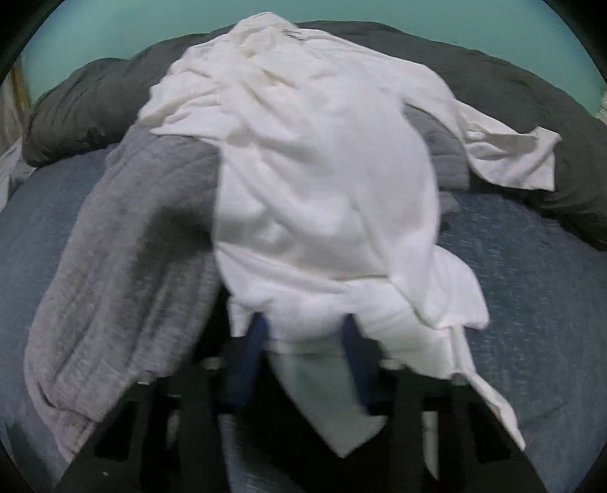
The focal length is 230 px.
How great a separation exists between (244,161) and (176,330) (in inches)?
3.31

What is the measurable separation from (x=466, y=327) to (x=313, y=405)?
0.134 meters

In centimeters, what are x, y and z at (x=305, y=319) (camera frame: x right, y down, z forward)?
(0.2, 3.1, 11.9)

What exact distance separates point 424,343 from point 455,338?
27mm

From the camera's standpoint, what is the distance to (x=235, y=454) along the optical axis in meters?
0.096

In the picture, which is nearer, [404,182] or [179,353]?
[179,353]

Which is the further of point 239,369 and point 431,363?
point 431,363

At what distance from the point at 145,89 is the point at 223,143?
0.330 m

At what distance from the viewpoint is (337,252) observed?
11.6 cm

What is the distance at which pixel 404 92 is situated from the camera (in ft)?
0.507

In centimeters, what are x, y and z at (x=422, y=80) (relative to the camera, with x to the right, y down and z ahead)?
(12.5, -18.6, 16.3)

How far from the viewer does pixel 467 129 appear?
0.637 ft

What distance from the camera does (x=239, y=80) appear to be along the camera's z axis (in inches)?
4.26

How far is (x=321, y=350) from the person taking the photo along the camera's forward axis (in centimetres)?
11.9

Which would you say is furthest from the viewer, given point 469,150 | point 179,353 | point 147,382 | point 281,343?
point 469,150

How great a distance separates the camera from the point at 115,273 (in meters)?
0.076

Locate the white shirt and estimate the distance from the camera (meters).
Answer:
[323, 182], 0.102 meters

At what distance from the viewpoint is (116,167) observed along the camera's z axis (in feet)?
0.385
